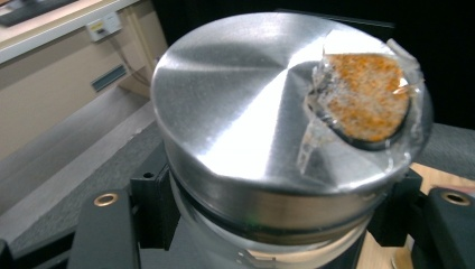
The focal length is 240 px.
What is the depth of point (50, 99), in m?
1.249
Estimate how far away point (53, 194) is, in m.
1.312
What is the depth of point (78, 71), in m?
1.322
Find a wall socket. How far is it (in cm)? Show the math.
Location: (105, 24)
Edge pixels: (89, 34), (119, 19)
Span in pixels = √((119 - 89)² + (34 - 19)²) = 34 px
Physical span ≈ 19.0 cm
Distance from the camera = focal length × physical span / span in pixels = 240 × 19.0 / 34 = 134.1 cm
